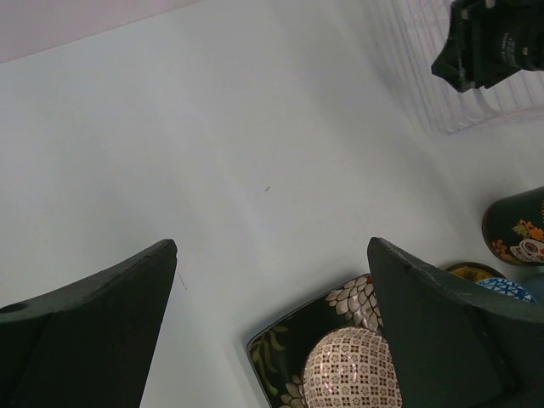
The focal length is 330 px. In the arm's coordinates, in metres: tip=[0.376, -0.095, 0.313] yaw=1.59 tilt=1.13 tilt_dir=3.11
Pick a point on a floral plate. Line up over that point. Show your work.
Floral plate: pixel (278, 352)
Where the gripper would land: (255, 270)
Error right in the image ~ 0.028 m
Error up in the image ~ -0.100 m
Image right, in the arm's axes = (cos(yaw), sin(yaw)) = (cos(1.59), sin(1.59)) = (-0.019, 1.000)
Image up, in the arm's axes = (-sin(yaw), cos(yaw)) = (-1.000, -0.019)
Move = error right * image right + error up * image up = 0.028 * (-0.019, 1.000) + (-0.100) * (-1.000, -0.019) = (0.099, 0.030) m
Target = tip + move = (0.376, -0.095) + (0.099, 0.030) = (0.475, -0.065) m
Distance to move = sqrt(0.099**2 + 0.030**2) = 0.103 m
Lined up before the move (within 0.02 m)? 0.103 >= 0.02, so no
